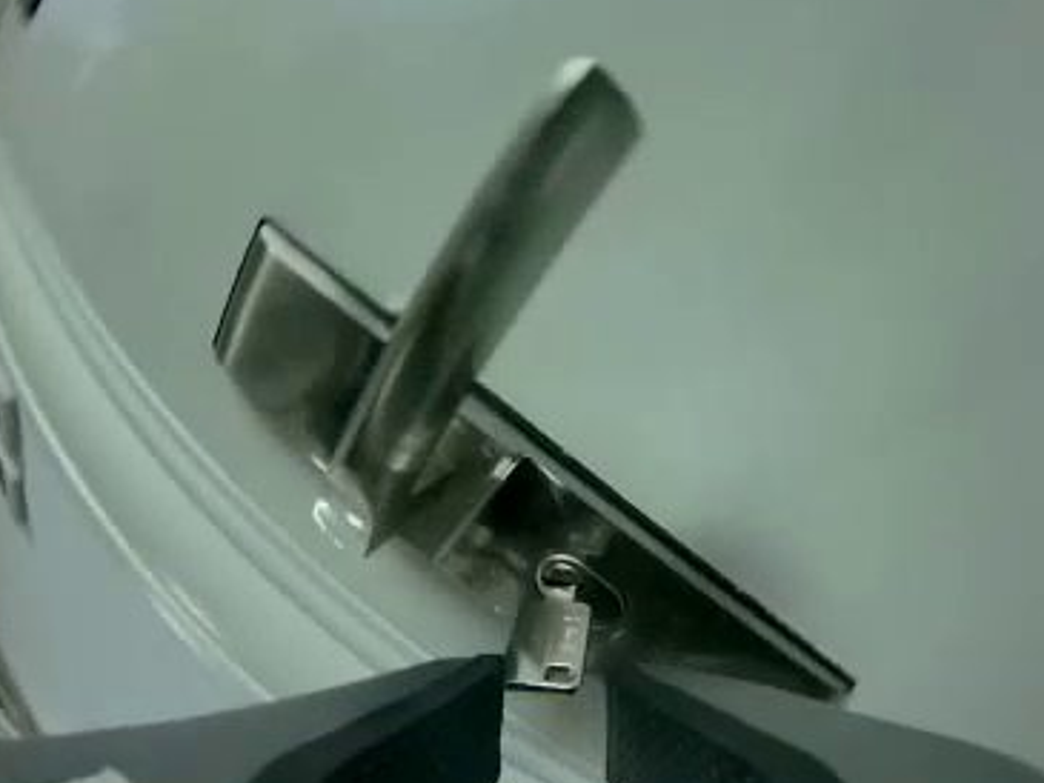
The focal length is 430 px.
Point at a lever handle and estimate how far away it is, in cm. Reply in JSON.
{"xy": [476, 270], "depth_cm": 7.5}
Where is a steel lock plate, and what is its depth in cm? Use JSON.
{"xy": [656, 561], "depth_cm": 14.8}
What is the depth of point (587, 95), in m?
0.059
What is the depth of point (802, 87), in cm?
10.2
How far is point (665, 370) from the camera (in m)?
0.139
